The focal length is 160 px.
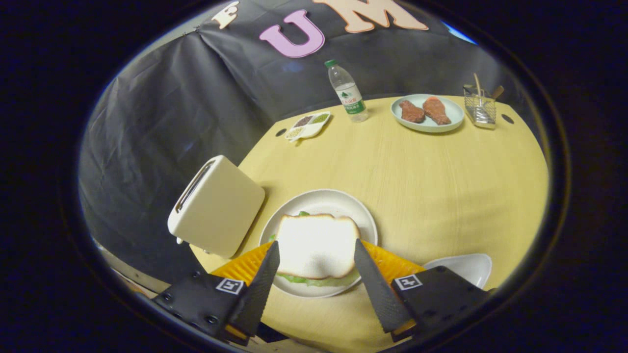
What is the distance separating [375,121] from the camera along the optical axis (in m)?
0.409

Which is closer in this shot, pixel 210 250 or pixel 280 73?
pixel 210 250

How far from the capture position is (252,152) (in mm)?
655

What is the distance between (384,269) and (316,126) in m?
0.494

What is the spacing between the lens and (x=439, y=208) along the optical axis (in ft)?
0.630

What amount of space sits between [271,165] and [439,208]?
0.464m

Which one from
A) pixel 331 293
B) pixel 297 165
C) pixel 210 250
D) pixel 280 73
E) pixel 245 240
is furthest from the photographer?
pixel 280 73

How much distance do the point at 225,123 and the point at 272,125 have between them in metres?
0.285

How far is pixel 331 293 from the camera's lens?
172 millimetres

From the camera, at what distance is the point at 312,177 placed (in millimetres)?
369

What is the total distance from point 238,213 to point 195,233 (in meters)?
0.113

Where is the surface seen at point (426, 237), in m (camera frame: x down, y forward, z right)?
(0.090, 0.180, 0.154)

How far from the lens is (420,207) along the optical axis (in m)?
0.211

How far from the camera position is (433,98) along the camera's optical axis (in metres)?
0.323

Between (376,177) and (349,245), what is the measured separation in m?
0.159

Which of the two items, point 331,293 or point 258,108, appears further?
point 258,108

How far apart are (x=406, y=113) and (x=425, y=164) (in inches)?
8.01

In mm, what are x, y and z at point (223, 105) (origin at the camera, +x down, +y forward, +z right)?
(-484, 663, -515)

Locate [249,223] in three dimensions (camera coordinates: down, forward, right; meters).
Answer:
(0.108, 0.335, -0.157)

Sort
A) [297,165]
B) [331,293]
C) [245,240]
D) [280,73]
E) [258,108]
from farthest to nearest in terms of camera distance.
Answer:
[258,108] > [280,73] > [297,165] > [245,240] > [331,293]

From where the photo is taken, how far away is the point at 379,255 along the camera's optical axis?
11.0 centimetres

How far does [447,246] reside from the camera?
0.502 ft

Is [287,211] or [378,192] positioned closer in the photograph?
[378,192]
